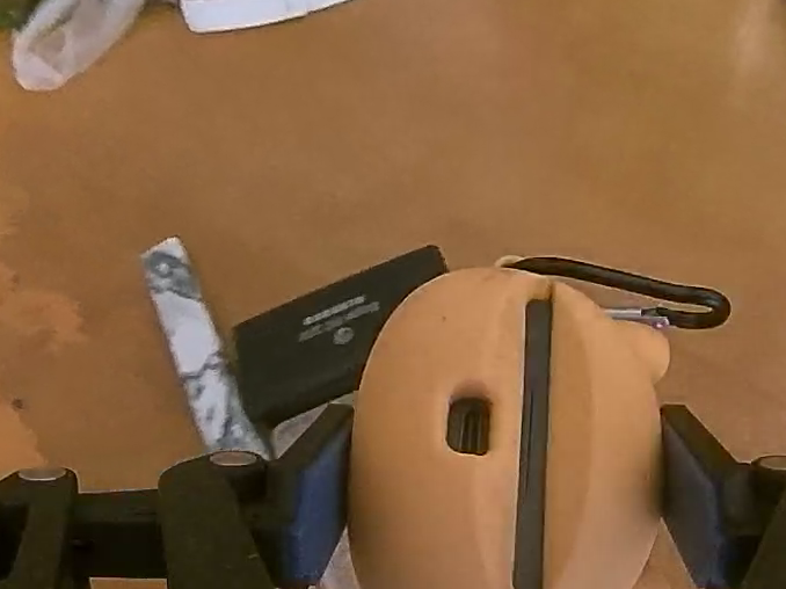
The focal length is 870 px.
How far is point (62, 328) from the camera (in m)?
0.287
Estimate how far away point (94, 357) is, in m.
0.276
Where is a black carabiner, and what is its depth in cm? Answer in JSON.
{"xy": [635, 292], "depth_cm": 25.7}
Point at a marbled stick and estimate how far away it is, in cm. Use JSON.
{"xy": [201, 339], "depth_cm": 26.0}
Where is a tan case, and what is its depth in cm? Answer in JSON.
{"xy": [508, 455], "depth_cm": 10.9}
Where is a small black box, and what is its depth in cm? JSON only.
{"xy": [334, 327], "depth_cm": 25.0}
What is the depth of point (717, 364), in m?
0.239
